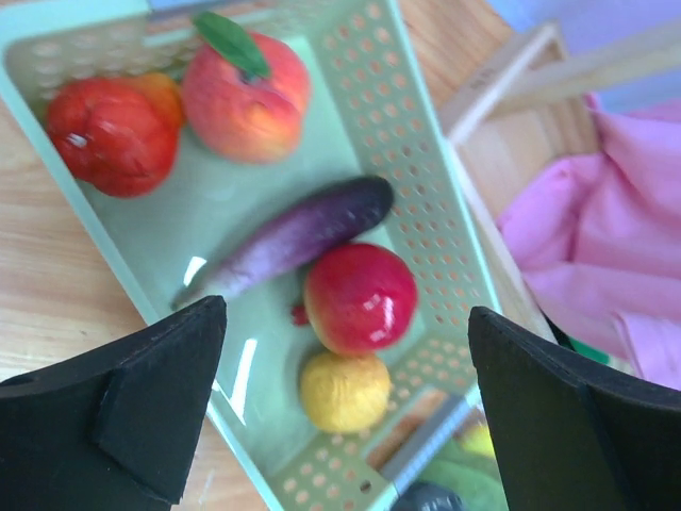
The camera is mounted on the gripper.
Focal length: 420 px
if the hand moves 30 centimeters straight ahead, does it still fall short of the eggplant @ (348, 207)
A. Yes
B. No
B

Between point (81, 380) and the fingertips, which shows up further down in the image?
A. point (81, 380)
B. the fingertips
A

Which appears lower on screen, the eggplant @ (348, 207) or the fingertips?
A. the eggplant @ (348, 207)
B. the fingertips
B

